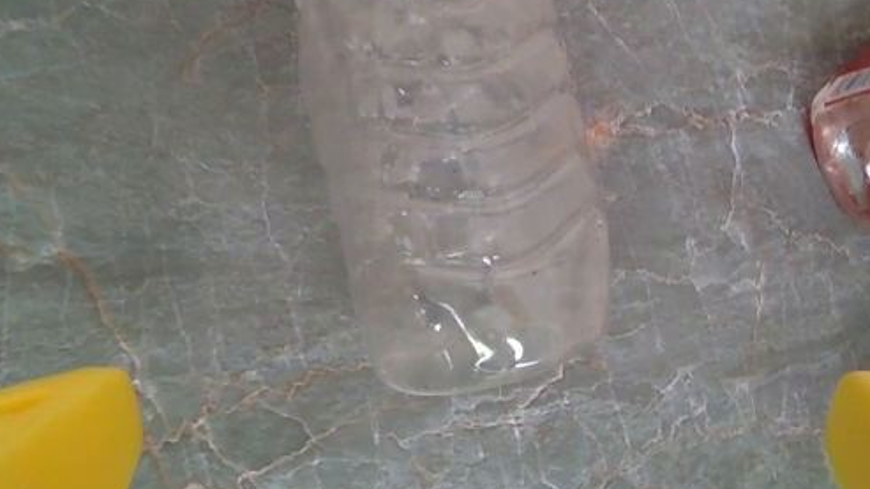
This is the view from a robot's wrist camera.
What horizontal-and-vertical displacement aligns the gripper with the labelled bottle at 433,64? Left: 0.4 inches; up: 1.0 inches.
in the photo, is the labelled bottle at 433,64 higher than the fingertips Yes.
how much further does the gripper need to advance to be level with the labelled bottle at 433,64 About 2.5 inches.
